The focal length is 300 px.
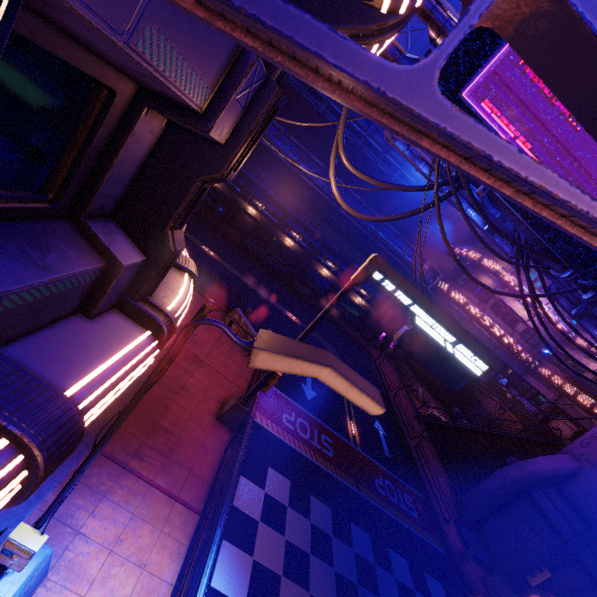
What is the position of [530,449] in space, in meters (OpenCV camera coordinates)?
(17.63, 11.46, 22.70)

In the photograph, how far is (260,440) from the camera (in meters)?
10.6

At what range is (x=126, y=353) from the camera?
3.16m

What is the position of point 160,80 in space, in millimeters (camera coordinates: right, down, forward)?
(-864, -1368, 1875)

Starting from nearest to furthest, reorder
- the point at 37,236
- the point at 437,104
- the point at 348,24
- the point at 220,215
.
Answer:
the point at 437,104, the point at 37,236, the point at 348,24, the point at 220,215

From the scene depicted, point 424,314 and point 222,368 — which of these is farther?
point 222,368

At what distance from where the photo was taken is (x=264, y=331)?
2.91 meters

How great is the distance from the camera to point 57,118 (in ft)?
7.53

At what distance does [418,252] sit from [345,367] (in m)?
30.0

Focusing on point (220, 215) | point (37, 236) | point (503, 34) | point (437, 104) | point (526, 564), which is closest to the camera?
point (437, 104)

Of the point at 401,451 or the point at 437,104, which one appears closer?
the point at 437,104

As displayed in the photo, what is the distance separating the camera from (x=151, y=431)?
7941 millimetres

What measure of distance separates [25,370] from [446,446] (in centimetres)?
2541

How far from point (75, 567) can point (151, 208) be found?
6290 mm

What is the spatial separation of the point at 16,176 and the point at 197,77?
1617 millimetres

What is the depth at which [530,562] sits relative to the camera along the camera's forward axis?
44.3ft

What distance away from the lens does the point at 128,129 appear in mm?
2611

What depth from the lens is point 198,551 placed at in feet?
19.8

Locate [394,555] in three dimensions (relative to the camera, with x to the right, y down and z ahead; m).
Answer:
(3.42, 9.20, 10.69)

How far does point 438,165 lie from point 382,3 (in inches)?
280

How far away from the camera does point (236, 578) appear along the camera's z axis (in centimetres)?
678

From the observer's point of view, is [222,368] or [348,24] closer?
[348,24]

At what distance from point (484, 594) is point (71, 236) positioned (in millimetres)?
18412
